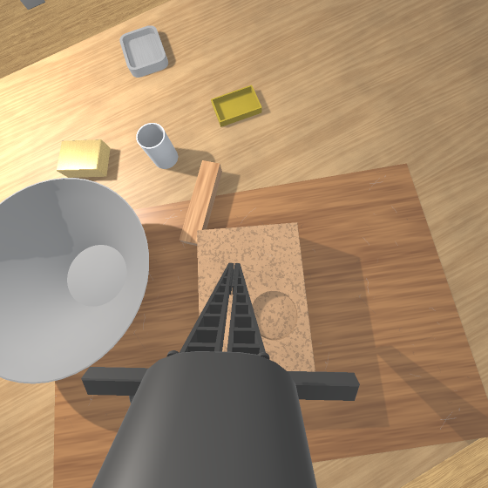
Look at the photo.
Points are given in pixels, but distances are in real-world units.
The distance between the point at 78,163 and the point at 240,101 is 25.1 centimeters.
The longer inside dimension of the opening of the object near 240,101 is 6.2 centimeters.
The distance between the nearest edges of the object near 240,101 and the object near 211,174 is 7.1 centimeters.
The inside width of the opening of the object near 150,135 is 3.4 centimeters.
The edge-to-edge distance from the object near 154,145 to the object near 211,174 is 4.5 centimeters.
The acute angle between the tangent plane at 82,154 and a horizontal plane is 0°.
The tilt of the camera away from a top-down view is 12°.
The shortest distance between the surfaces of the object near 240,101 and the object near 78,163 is 16.8 centimeters.
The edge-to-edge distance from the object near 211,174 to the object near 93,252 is 4.5 centimeters.
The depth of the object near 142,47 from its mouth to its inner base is 0.8 centimeters.
